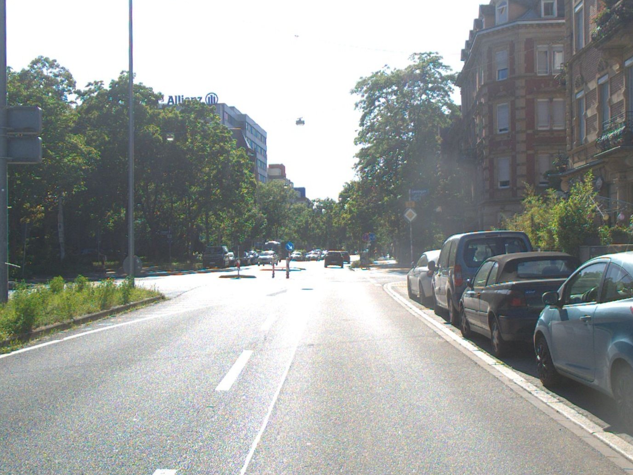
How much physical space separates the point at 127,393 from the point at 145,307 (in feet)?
36.3

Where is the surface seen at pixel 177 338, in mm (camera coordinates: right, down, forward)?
(-2372, 1635, 12627)

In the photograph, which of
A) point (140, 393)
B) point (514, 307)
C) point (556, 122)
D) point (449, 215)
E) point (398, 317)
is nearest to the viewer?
point (140, 393)

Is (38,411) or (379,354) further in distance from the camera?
(379,354)

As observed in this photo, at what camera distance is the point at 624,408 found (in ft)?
21.6

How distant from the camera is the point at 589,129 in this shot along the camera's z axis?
30.0m

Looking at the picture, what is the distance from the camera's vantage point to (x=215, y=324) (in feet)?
49.1

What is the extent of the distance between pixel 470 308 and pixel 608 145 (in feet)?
51.5

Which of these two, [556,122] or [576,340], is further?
[556,122]

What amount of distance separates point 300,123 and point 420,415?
114ft

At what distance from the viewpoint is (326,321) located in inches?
625

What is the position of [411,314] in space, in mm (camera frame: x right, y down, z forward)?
(2269, 1753, 17657)

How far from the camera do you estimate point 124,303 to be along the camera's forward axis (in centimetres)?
1800

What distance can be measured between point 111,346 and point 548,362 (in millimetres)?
6706

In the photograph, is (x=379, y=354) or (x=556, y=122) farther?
(x=556, y=122)

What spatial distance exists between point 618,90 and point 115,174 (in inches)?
1648

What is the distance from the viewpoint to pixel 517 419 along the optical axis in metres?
6.89

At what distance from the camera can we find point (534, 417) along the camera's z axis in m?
6.85

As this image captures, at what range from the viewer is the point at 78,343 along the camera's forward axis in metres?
11.8

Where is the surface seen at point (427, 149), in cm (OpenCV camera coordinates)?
(943, -715, 6295)

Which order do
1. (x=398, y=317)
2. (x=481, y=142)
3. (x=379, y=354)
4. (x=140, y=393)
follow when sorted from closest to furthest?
(x=140, y=393)
(x=379, y=354)
(x=398, y=317)
(x=481, y=142)

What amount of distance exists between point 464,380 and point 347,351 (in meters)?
2.74

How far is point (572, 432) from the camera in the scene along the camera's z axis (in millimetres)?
6339
